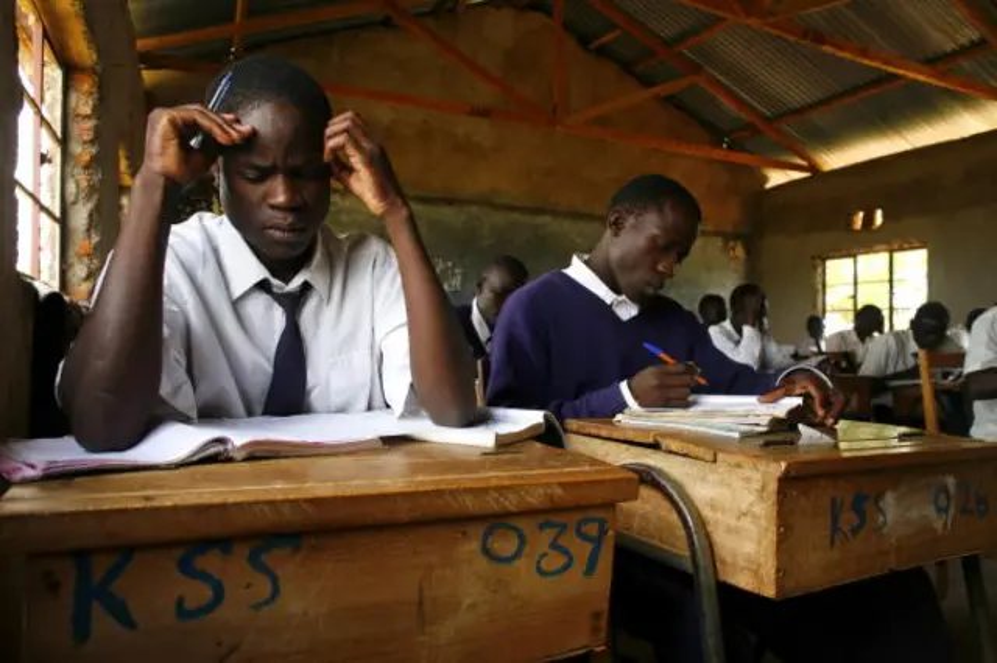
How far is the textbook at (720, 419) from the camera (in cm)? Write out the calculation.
Edge pixels: (615, 415), (793, 422)
Real size: about 31.9 cm
Apparent size = sqrt((793 - 615)^2 + (422 - 415)^2) = 178 px
Focal length: about 760 px
Depth = focal length * real size / apparent size = 760 * 31.9 / 178 = 136.2 cm
